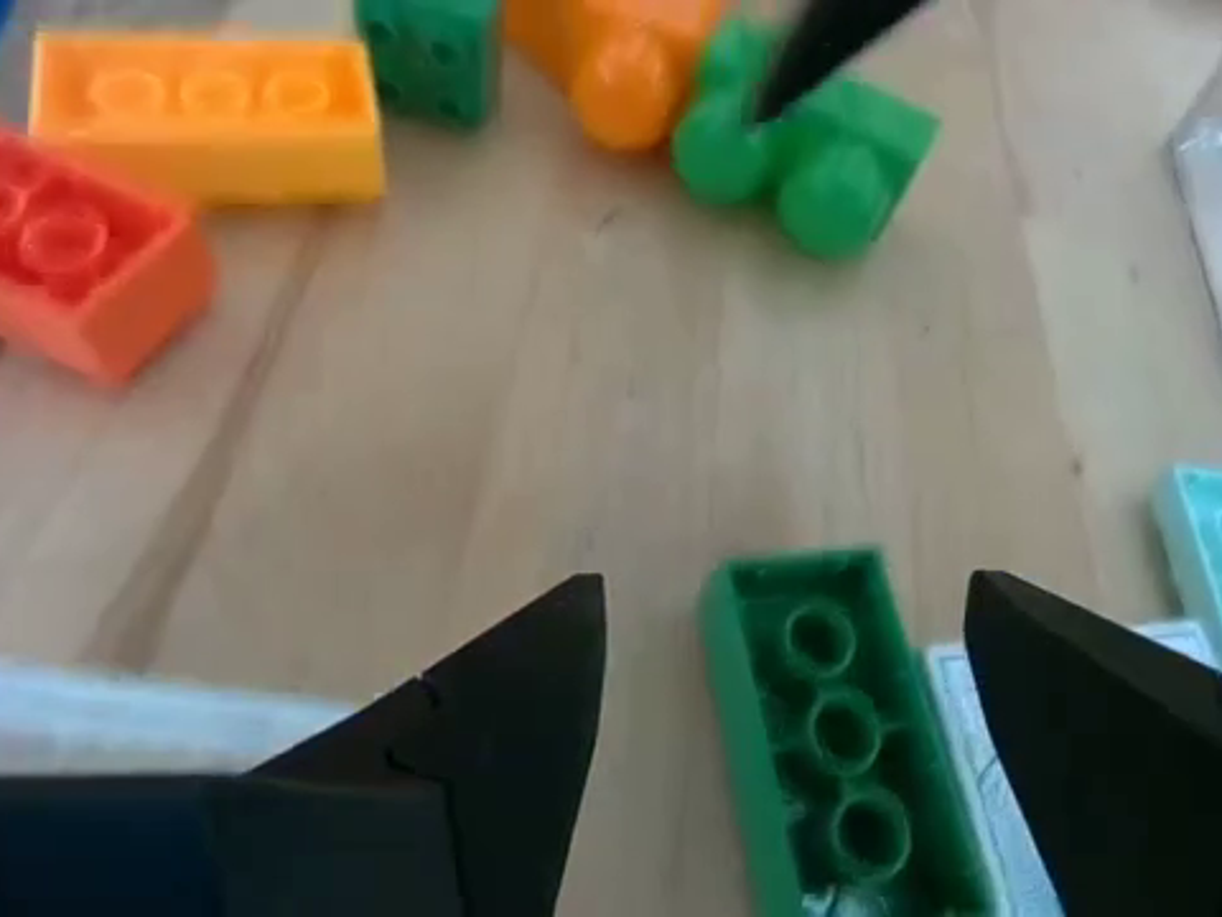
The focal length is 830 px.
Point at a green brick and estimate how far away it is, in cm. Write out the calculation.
Location: (849, 811)
Opposite edges: (729, 764), (936, 721)
Apparent size = √((936 - 729)² + (764 - 721)²) = 211 px
Physical size ≈ 3.5 cm
Distance = focal length × physical size / apparent size = 830 × 3.5 / 211 = 13.8 cm
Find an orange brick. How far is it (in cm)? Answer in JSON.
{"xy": [34, 245], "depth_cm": 14.6}
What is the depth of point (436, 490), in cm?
16.3
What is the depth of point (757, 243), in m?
0.22
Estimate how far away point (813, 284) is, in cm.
21.8
